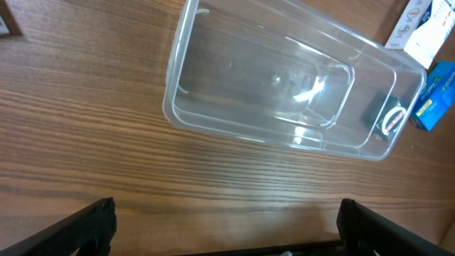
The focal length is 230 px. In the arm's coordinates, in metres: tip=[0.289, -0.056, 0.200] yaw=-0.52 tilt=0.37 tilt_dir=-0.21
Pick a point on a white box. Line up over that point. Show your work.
White box: pixel (424, 27)
Going straight down, the gripper lands at: (179, 122)
Error right in the picture ≈ 0.379 m
Error up in the picture ≈ 0.093 m
Picture right, in the arm's axes = (cos(yaw), sin(yaw)) = (cos(-0.52), sin(-0.52)) = (0.868, -0.497)
Picture up, in the arm's axes = (-sin(yaw), cos(yaw)) = (0.497, 0.868)
Move = error right * picture right + error up * picture up = 0.379 * (0.868, -0.497) + 0.093 * (0.497, 0.868) = (0.375, -0.108) m
Target = tip + move = (0.289, -0.056) + (0.375, -0.108) = (0.664, -0.164) m
Distance to move = sqrt(0.375^2 + (-0.108)^2) = 0.390 m
Lined up already (within 0.02 m)? 0.390 >= 0.02, so no
